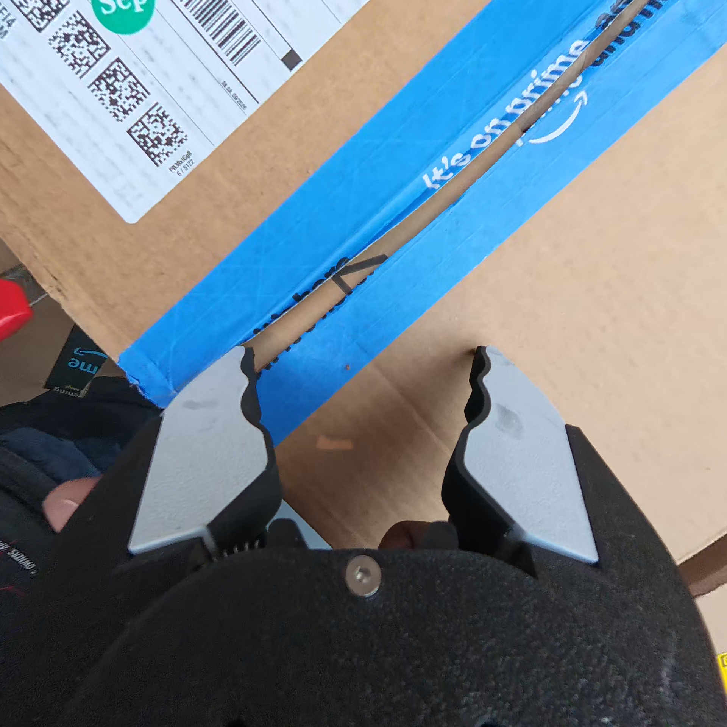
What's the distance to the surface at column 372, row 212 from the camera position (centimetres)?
about 13.2 cm
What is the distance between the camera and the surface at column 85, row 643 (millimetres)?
about 45 mm
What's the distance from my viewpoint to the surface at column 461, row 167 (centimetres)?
about 12.9 cm
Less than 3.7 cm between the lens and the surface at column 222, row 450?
no
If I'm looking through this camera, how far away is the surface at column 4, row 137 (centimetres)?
about 12.4 cm
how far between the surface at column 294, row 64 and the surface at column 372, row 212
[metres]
about 0.065 m
